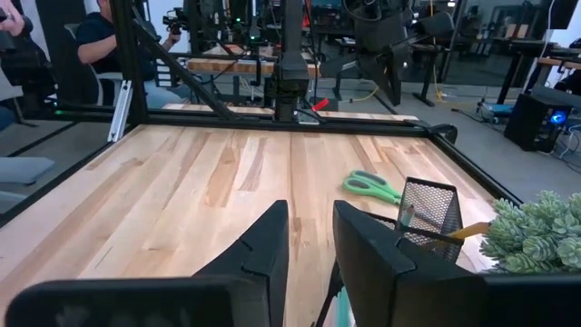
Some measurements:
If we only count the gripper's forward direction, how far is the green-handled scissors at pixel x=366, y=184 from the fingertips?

361 millimetres

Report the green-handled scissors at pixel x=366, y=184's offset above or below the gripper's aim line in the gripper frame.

Down: 154 millimetres

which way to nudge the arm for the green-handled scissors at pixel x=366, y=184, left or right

Right

